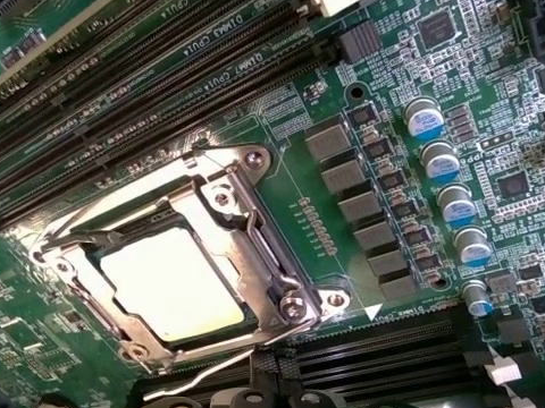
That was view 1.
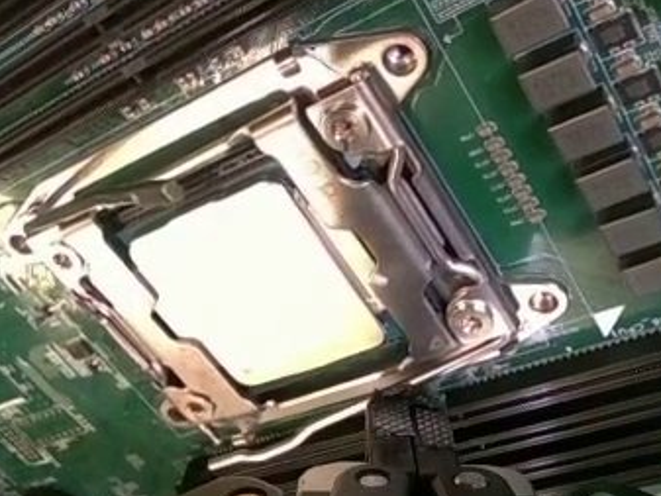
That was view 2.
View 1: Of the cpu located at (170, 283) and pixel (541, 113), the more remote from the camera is the cpu located at (170, 283).
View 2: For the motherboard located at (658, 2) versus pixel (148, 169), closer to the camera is the motherboard located at (658, 2).
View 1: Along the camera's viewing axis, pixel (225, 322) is 153 mm out.
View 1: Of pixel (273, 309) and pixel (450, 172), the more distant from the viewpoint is pixel (273, 309).
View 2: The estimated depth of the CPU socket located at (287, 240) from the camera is 142 mm.
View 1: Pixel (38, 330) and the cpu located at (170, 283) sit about 83 mm from each other.
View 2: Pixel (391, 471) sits 114 mm from the camera.
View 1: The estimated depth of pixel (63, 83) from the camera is 122 mm.
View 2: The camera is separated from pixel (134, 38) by 129 mm.
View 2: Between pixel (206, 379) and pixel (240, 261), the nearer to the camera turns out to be pixel (240, 261).
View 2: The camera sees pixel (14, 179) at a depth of 156 mm.
